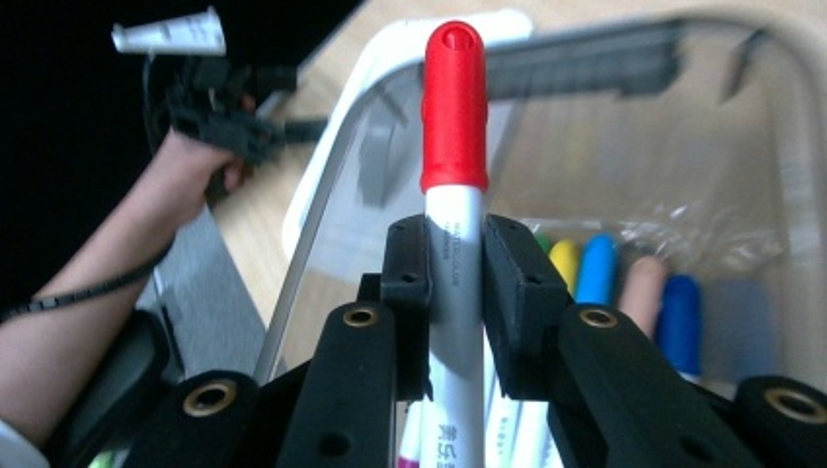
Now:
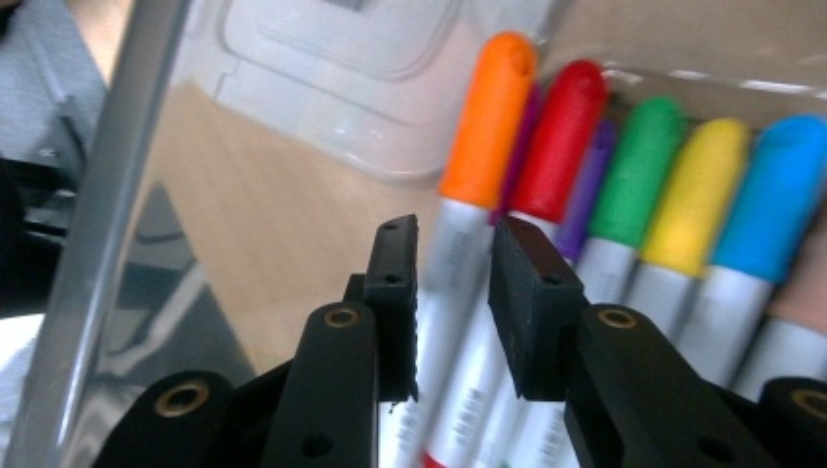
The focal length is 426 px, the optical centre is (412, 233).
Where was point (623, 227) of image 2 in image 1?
hidden
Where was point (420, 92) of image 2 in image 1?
hidden
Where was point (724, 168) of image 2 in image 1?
[567, 265]
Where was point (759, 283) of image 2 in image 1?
hidden
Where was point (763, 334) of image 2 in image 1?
hidden
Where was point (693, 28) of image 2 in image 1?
[553, 199]
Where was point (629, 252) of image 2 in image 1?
hidden
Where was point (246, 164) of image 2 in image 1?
[319, 301]
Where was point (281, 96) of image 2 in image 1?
[340, 258]
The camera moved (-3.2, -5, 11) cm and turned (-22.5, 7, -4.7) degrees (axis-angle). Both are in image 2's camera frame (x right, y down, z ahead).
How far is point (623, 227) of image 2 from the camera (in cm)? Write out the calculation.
Same point in image 1: hidden, so can't triangulate
Depth ≈ 12.8 cm
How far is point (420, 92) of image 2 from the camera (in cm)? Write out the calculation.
Same point in image 1: hidden, so can't triangulate
Depth ≈ 16.9 cm
